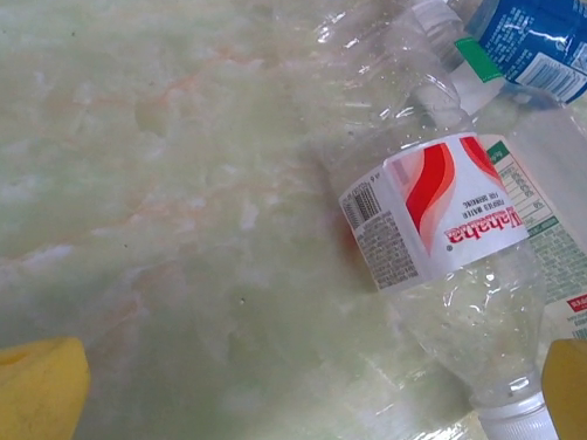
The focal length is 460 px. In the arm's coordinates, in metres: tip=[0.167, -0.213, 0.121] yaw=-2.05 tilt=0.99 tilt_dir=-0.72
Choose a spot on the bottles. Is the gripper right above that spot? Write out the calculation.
Bottles: pixel (437, 214)
Spot straight below the gripper: (227, 366)
Error right in the picture ≈ 0.064 m
Error up in the picture ≈ 0.051 m
Picture right, in the arm's axes = (cos(yaw), sin(yaw)) = (cos(-2.05), sin(-2.05)) = (-0.461, -0.887)
Picture up, in the arm's axes = (-sin(yaw), cos(yaw)) = (0.887, -0.461)
Move = error right × picture right + error up × picture up = 0.064 × (-0.461, -0.887) + 0.051 × (0.887, -0.461) = (0.016, -0.080) m
Target = tip + move = (0.167, -0.213) + (0.016, -0.080) = (0.183, -0.293) m
Length of the move = √(0.016² + (-0.080)²) = 0.082 m
Lined up (within 0.02 m)? 0.082 ≥ 0.02, so no
